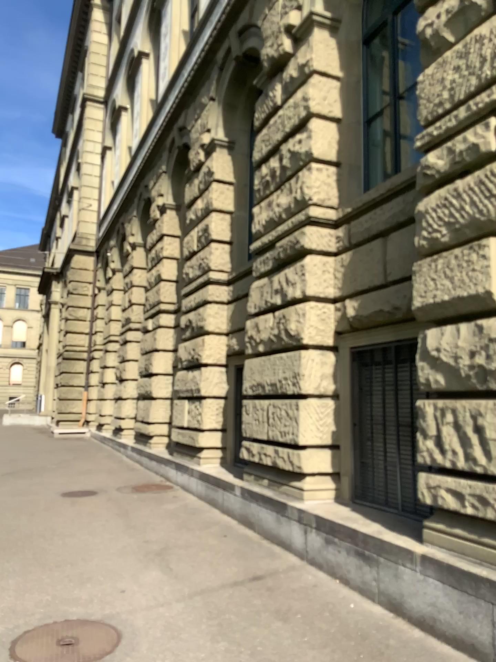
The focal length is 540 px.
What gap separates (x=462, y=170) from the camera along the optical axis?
3809 mm

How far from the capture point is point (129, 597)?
3.97 metres

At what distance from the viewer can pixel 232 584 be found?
166 inches

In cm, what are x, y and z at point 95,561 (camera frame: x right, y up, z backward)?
(-128, -201, -461)

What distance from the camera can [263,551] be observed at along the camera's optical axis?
4.91 m

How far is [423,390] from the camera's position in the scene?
390 cm

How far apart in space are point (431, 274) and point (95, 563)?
356cm

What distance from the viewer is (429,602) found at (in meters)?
3.46

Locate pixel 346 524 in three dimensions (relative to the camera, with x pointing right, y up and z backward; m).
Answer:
(0.79, -1.60, -4.32)

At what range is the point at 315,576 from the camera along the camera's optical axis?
4.45m

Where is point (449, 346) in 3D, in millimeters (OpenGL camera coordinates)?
(1360, -152, -3652)

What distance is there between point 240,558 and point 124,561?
0.99 metres

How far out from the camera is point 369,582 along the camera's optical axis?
4.03 metres

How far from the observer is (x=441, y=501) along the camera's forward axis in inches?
143
